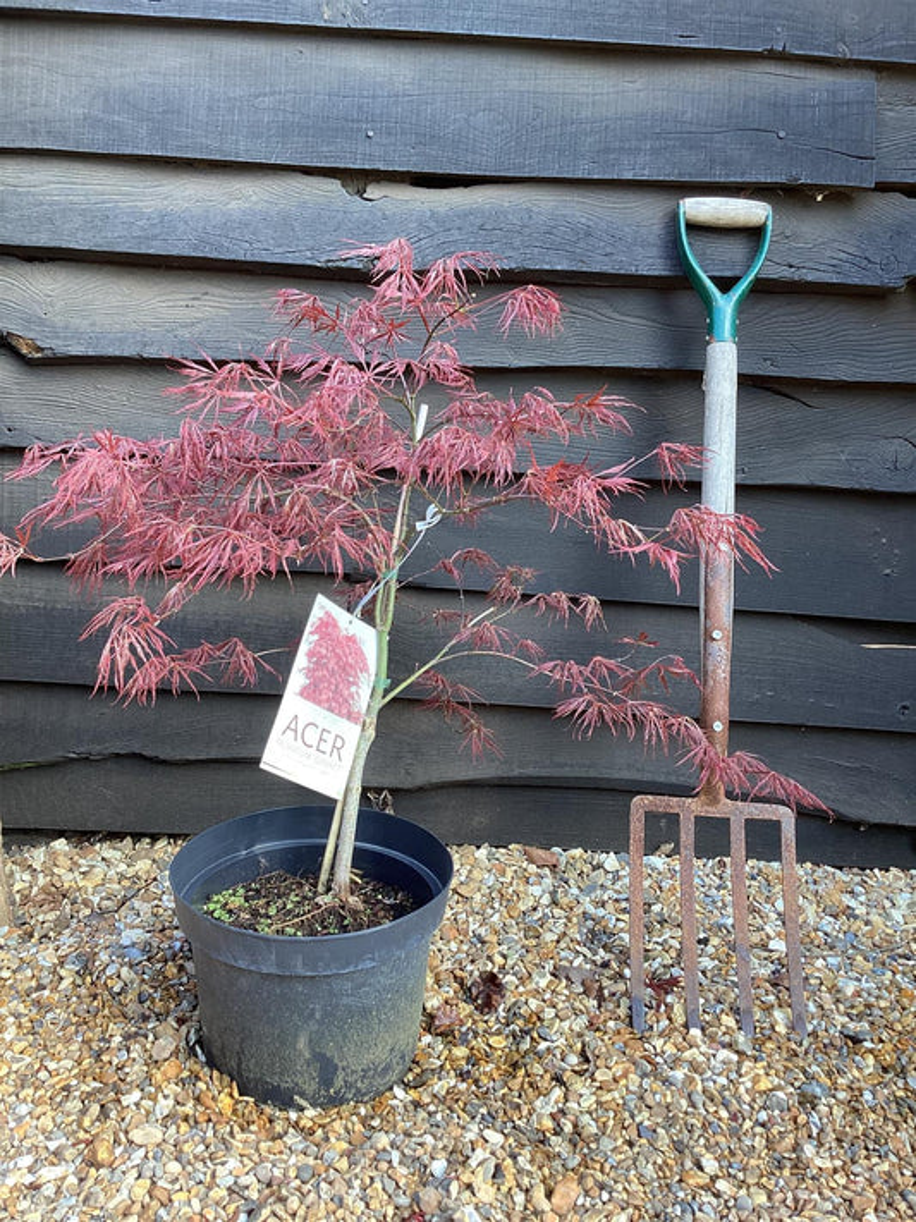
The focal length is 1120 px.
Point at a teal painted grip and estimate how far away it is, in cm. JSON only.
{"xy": [707, 287], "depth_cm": 131.7}
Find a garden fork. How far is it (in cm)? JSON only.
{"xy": [719, 665], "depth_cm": 130.5}
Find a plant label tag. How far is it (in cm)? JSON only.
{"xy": [323, 702], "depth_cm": 108.2}
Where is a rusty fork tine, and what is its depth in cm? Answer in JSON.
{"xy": [793, 922], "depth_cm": 128.0}
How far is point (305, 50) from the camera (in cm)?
135.8
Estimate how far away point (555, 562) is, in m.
1.470
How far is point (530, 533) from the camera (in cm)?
146.5
